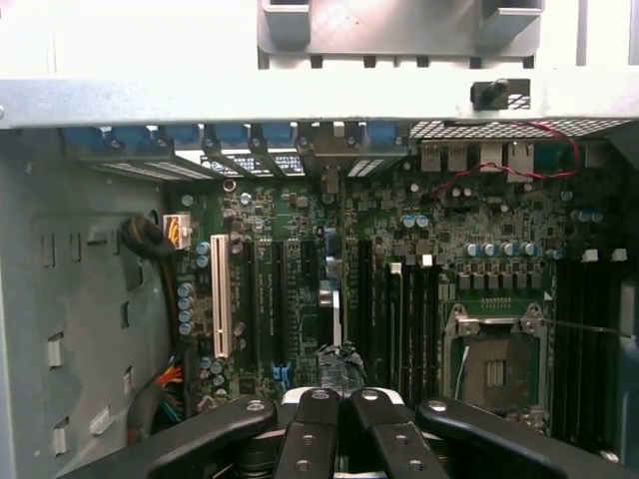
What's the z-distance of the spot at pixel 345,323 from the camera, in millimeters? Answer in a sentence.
Relative to the camera, the spot at pixel 345,323 sits at a depth of 283 mm.

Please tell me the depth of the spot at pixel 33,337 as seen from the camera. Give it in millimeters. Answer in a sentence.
The spot at pixel 33,337 lies at roughly 153 mm from the camera.

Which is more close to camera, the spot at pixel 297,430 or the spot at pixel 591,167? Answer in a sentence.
Between the spot at pixel 297,430 and the spot at pixel 591,167, the one more in the foreground is the spot at pixel 297,430.

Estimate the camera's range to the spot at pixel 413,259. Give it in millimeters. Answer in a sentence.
From the viewpoint of this photo, the spot at pixel 413,259 is 267 mm away.

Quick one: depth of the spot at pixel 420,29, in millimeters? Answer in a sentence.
Along the camera's viewing axis, the spot at pixel 420,29 is 291 mm out.

